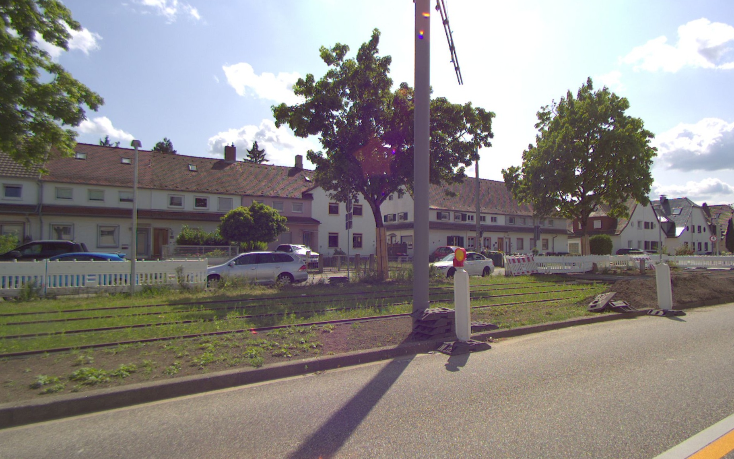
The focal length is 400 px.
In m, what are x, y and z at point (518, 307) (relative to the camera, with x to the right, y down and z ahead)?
(3.69, 1.83, 9.62)

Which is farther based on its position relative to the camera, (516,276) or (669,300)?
(516,276)

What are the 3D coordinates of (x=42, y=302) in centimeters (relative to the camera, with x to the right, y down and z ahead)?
(-823, 177, 1012)

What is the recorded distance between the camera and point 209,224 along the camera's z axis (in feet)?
101

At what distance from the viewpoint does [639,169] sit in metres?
25.5

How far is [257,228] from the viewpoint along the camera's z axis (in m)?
23.1

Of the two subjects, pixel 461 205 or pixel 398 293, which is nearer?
pixel 398 293

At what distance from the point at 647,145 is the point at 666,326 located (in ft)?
79.7

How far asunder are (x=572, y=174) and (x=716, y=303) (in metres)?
13.6

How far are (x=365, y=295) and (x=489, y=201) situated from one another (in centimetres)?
4085

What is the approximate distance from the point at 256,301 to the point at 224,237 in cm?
1519

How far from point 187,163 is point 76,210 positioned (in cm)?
918

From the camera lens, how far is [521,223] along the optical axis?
50.1m

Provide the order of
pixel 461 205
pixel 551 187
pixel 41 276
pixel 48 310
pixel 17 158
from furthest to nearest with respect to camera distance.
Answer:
pixel 461 205 > pixel 551 187 > pixel 17 158 > pixel 41 276 > pixel 48 310

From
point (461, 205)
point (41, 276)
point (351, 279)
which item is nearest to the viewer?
point (41, 276)

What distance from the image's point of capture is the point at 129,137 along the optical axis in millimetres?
11847

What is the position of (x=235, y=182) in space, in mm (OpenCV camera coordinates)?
(-10884, -3725, 33014)

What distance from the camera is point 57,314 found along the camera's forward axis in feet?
28.7

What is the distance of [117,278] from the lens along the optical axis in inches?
507

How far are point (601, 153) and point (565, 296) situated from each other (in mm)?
14917

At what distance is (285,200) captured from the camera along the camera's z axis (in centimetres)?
3417

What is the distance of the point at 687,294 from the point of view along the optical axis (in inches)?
445

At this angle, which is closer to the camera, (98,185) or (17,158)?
(17,158)
